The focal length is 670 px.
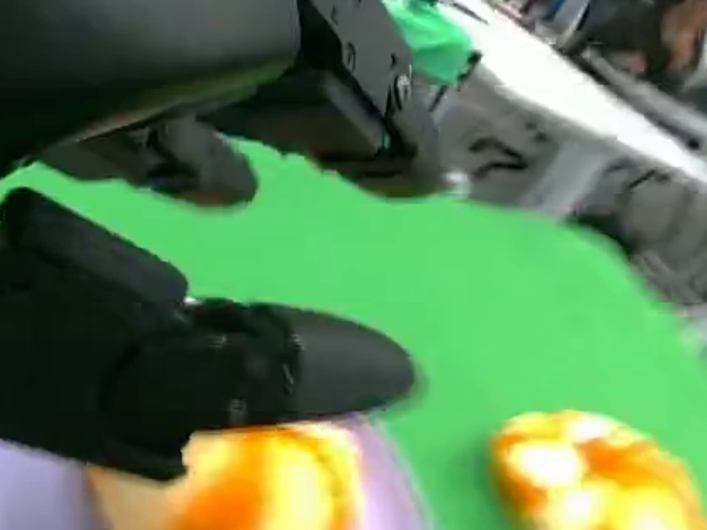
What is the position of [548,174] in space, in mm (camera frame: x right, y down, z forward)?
(349, -165, 1225)

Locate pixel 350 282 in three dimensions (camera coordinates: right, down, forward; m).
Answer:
(-0.002, 0.012, 0.443)

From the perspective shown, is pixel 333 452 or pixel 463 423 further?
pixel 463 423

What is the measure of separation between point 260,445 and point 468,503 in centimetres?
14.6

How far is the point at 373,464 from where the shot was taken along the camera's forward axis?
29.5 cm

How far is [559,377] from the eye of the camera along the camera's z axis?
1.533ft

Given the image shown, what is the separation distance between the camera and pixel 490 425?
1.264 feet

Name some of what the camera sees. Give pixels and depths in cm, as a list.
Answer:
- bun (228,513): 20.1 cm

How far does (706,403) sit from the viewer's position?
21.35 inches

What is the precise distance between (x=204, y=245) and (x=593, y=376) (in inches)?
11.51

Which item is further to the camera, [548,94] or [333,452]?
[548,94]

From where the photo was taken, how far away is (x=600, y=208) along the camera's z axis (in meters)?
3.638

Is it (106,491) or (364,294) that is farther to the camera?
(364,294)

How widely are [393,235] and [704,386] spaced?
288 millimetres

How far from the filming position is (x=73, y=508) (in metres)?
0.225

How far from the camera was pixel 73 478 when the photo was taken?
23.4 cm

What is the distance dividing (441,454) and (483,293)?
19.8cm

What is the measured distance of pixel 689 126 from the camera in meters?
2.291
